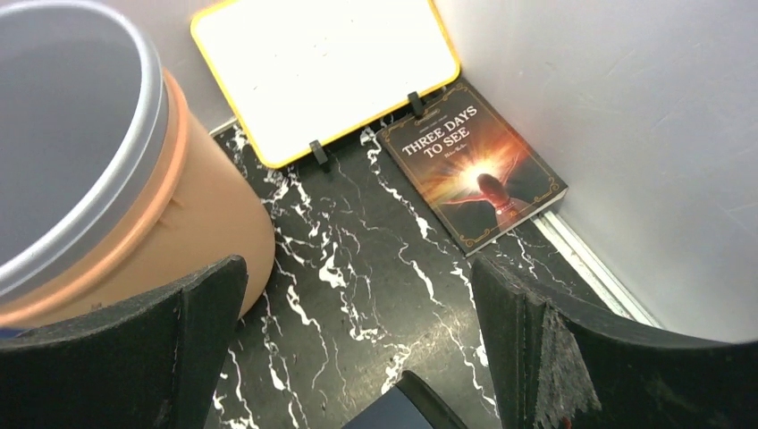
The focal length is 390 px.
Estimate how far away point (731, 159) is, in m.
0.258
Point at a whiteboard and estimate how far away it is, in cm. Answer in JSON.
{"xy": [323, 63], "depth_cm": 50.5}
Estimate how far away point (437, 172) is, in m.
0.492
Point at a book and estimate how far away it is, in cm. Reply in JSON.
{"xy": [474, 164], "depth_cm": 48.7}
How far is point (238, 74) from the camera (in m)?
0.490
